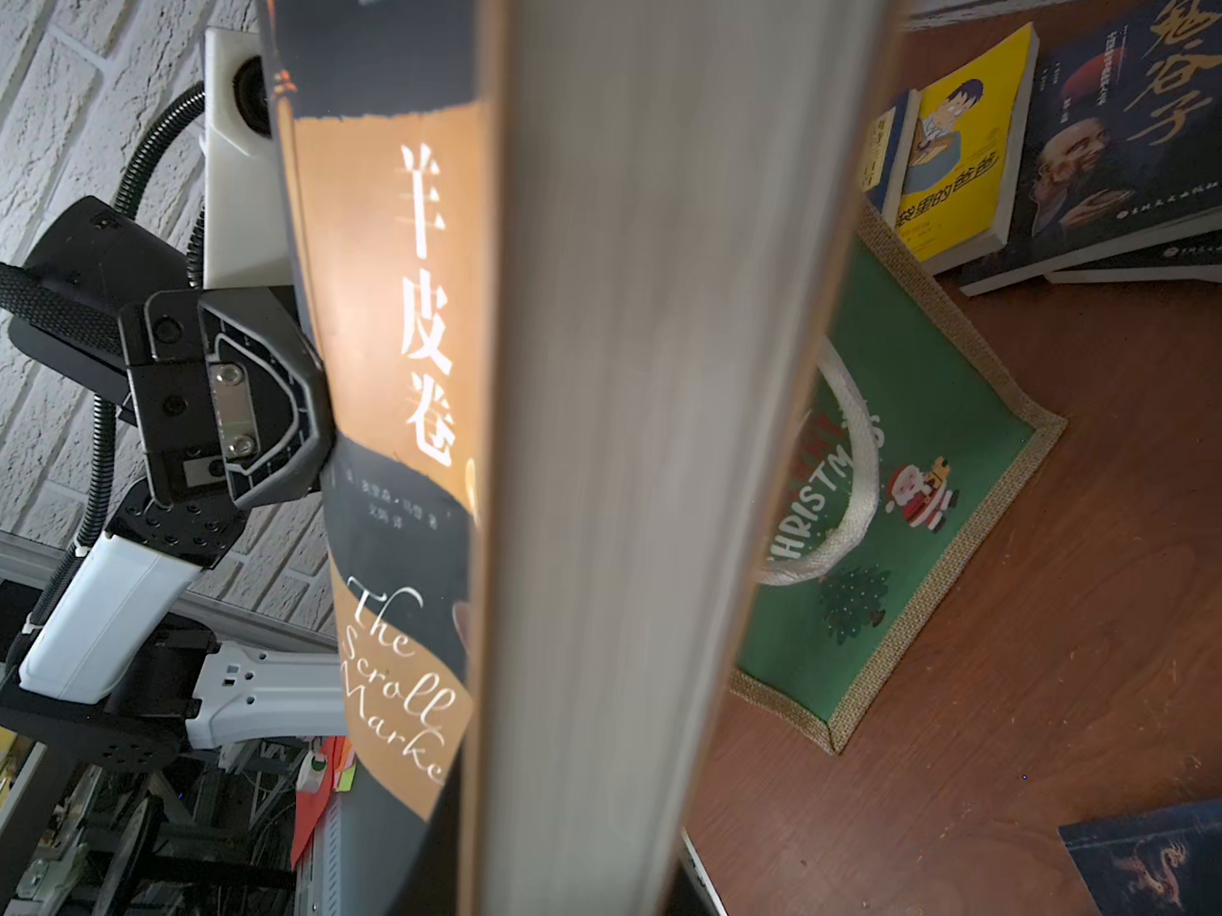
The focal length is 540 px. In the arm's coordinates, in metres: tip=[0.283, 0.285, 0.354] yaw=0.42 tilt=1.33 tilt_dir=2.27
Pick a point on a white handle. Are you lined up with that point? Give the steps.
White handle: pixel (857, 520)
Spot straight below the gripper: (1091, 886)
Offset right in the image ≈ -0.008 m
Offset up in the image ≈ 0.150 m
Image right, in the arm's axes = (cos(yaw), sin(yaw)) = (cos(0.42), sin(0.42)) = (0.913, 0.408)
Image up, in the arm's axes = (-sin(yaw), cos(yaw)) = (-0.408, 0.913)
Move = offset right × image right + offset up × image up = -0.008 × (0.913, 0.408) + 0.150 × (-0.408, 0.913) = (-0.069, 0.134) m
Target = tip + move = (0.283, 0.285) + (-0.069, 0.134) = (0.214, 0.419) m
Distance to move = √((-0.069)² + 0.134²) = 0.151 m
Lined up (within 0.02 m)? 0.151 ≥ 0.02, so no
